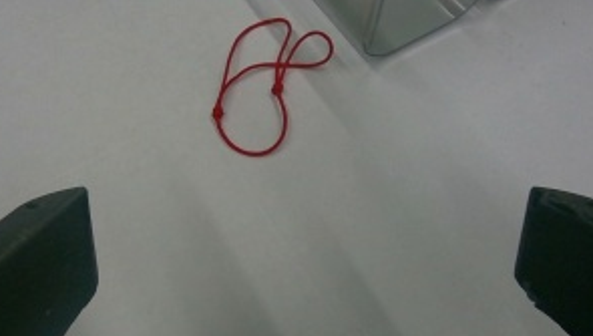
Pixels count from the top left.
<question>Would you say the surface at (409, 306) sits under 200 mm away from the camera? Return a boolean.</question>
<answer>True</answer>
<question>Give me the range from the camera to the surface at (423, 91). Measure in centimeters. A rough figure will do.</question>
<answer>Roughly 18 cm</answer>
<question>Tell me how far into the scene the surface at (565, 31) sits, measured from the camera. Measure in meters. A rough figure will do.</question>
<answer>Roughly 0.19 m</answer>
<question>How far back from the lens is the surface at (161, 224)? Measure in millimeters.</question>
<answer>Roughly 150 mm</answer>
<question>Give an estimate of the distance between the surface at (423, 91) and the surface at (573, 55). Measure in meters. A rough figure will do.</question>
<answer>Roughly 0.07 m</answer>
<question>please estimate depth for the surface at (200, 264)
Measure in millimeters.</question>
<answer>Roughly 145 mm</answer>
